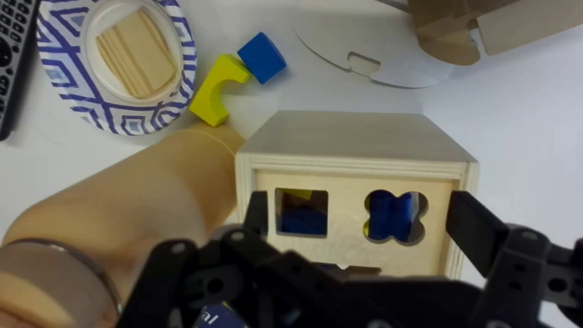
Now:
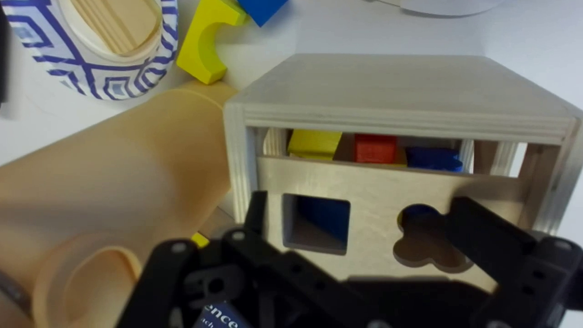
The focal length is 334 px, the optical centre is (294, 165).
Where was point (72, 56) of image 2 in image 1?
[93, 96]
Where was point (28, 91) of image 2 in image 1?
[39, 121]
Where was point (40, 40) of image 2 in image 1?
[68, 81]
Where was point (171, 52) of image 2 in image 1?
[187, 99]
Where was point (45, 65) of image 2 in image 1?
[70, 102]
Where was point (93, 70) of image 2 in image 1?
[111, 108]
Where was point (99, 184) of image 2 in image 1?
[150, 202]
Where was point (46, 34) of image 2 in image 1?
[73, 76]
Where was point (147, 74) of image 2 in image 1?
[163, 116]
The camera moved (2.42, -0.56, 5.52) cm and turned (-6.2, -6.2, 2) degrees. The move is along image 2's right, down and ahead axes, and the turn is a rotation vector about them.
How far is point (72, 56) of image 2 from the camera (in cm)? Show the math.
Same point in image 1: (93, 96)
Lens distortion: small
Without the rotation = (93, 96) rotated by (6.2, 6.2, -2) degrees = (132, 69)
Shift in x = 132 − 72 = 60 px
Pixels from centre = 132 − 294 = -162 px
Depth = (focal length × move right − pixels from centre × move ahead) / shift = (334 × 2.42 − (-162) × 5.52) / 60 = (808.28 − (-894.24)) / 60 = 1702.52 / 60 = 28.4 cm
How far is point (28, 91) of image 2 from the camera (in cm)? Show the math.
Same point in image 1: (39, 121)
Lens distortion: small
Without the rotation = (39, 121) rotated by (6.2, 6.2, -2) degrees = (86, 96)
Shift in x = 86 − 28 = 58 px
Pixels from centre = 86 − 294 = -208 px
Depth = (focal length × move right − pixels from centre × move ahead) / shift = (334 × 2.42 − (-208) × 5.52) / 58 = (808.28 − (-1148.16)) / 58 = 1956.44 / 58 = 33.7 cm
